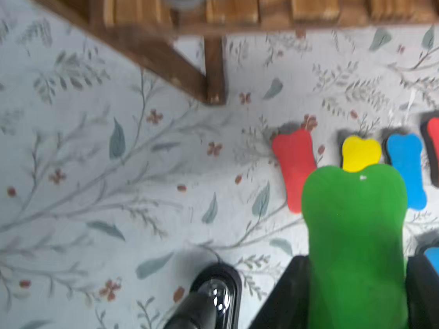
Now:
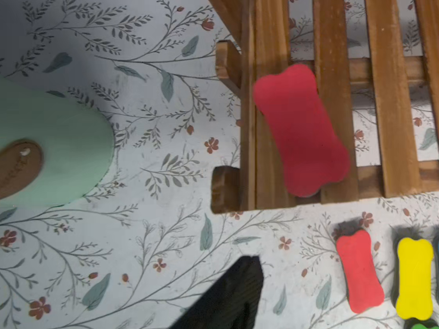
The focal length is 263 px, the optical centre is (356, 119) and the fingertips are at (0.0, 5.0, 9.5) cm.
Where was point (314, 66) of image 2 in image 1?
out of view
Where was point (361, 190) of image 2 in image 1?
[264, 14]
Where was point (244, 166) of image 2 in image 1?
out of view
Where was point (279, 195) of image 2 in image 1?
[148, 5]
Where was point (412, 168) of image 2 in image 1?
out of view
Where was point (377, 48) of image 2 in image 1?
out of view
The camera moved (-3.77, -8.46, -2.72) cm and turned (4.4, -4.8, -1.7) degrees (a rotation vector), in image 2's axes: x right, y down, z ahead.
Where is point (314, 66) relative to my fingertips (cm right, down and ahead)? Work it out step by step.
Same point in image 1: out of view, so can't triangulate
Estimated depth ≈ 18.1 cm
Right of the camera = (x - centre x) × depth / focal length = (314 - 356) × 18.1 / 263 = -2.9 cm
Down from the camera = (y - centre y) × depth / focal length = (66 - 119) × 18.1 / 263 = -3.6 cm
From the fingertips = (right, down, depth) - fingertips = (-2.9, -3.6, 18.1) - (0.0, 5.0, 9.5) = (-2.9, -8.6, 8.6) cm
Between the fingers? no
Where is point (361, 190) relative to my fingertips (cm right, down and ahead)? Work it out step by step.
Same point in image 1: (264, 14)
Lens distortion: small
Without the rotation = (264, 14) rotated by (-4.4, 4.8, 1.7) degrees = (293, 37)
Disparity in y = 37 - 190 = -153 px
Pixels from centre = 37 - 119 = -82 px
Depth = (focal length × move down - pixels from centre × move ahead) / disparity = (263 × (-8.46) - (-82) × (-2.72)) / (-153) = (-2224.98 - 223.04) / (-153) = -2448.02 / (-153) = 16.0 cm
Right of the camera ≈ 0.3 cm
Down from the camera ≈ 4.0 cm
From the fingertips = (right, down, depth) - fingertips = (0.3, 4.0, 16.0) - (0.0, 5.0, 9.5) = (0.3, -1.0, 6.5) cm
Between the fingers? no
